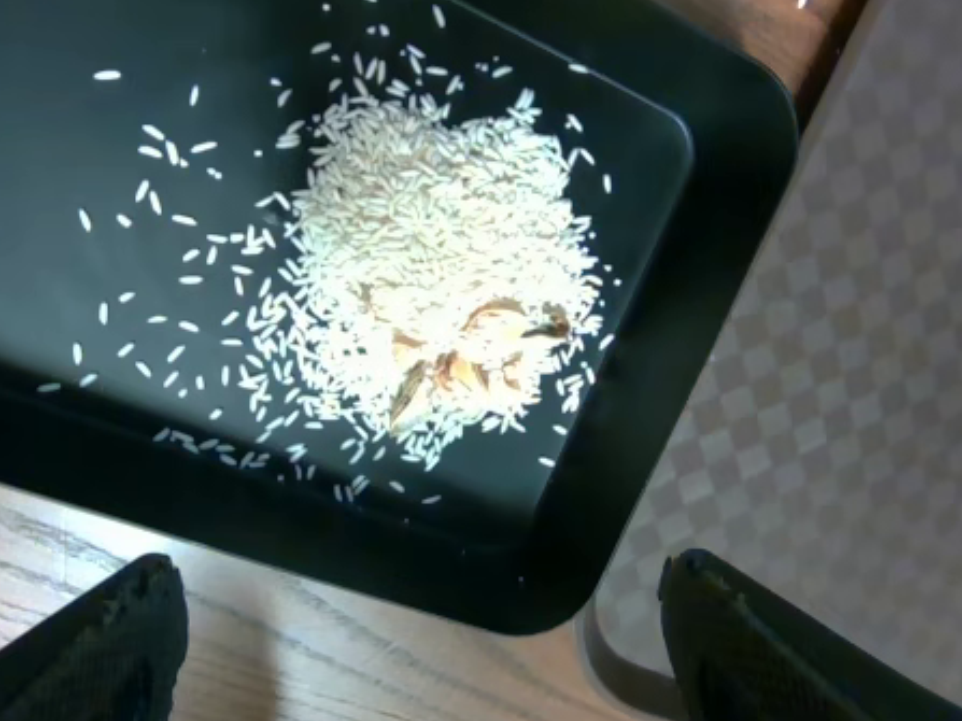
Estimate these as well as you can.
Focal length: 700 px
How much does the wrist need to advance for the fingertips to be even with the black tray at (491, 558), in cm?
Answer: 12 cm.
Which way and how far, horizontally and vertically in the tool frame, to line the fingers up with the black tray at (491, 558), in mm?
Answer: Right 27 mm and down 108 mm.
